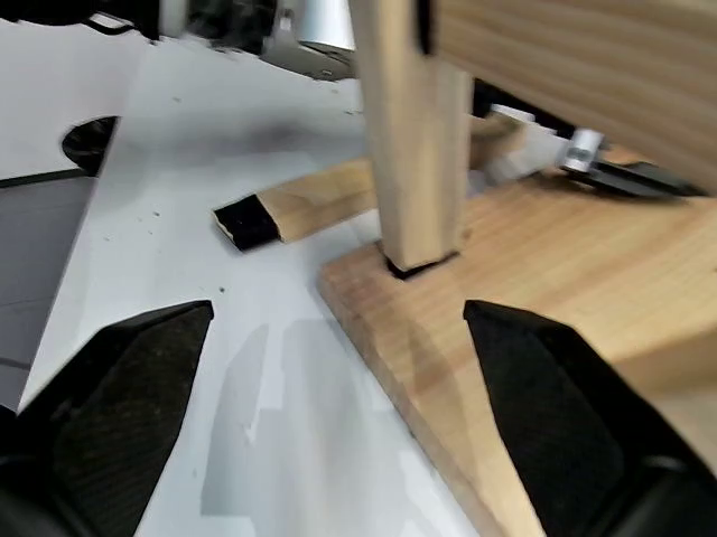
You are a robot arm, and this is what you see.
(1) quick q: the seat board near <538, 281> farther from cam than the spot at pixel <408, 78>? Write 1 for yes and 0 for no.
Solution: 1
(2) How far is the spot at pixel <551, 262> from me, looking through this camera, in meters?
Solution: It's about 0.170 meters away.
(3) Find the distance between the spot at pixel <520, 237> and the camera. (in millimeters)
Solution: 182 millimeters or so.
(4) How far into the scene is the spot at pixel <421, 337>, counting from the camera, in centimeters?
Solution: I'd say 14.9 centimeters.
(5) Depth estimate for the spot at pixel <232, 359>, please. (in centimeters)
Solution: That's 17.0 centimeters.
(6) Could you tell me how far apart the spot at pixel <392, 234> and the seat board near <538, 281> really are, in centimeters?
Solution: About 7.5 centimeters apart.
